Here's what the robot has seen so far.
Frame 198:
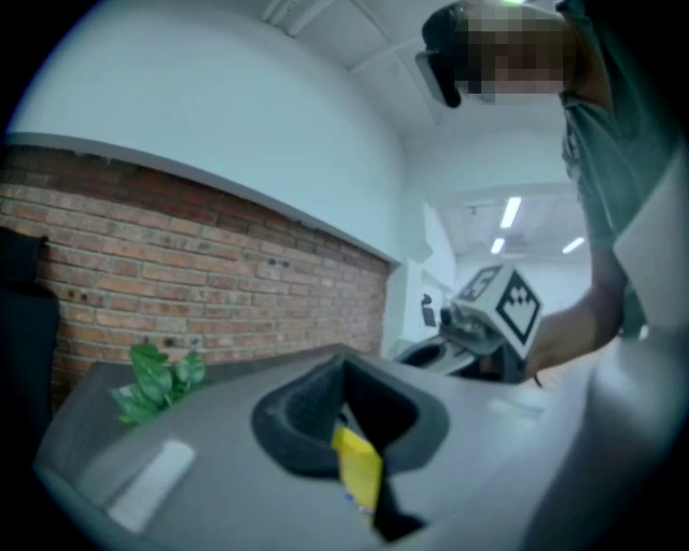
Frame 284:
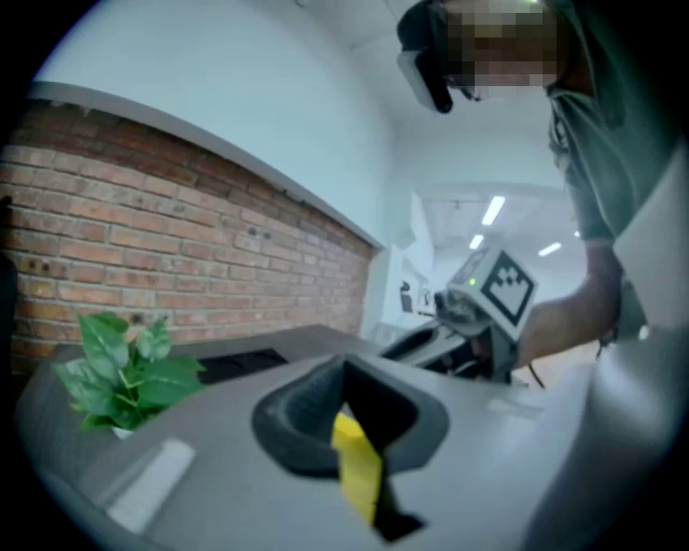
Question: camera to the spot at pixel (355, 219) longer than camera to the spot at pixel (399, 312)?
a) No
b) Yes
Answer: a)

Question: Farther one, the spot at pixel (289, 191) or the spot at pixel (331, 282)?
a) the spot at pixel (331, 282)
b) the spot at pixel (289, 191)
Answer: a)

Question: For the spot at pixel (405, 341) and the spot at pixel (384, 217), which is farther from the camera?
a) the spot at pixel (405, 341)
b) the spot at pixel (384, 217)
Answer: b)

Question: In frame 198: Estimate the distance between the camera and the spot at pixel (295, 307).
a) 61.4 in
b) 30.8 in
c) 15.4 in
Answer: b)

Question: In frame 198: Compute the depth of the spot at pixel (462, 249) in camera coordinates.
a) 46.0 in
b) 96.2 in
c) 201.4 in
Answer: c)

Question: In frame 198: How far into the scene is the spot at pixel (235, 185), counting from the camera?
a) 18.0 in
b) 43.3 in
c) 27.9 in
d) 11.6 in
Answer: a)

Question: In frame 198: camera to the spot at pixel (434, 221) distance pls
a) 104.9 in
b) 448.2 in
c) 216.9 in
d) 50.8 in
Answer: a)

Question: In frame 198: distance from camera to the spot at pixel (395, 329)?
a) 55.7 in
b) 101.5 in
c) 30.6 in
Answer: a)

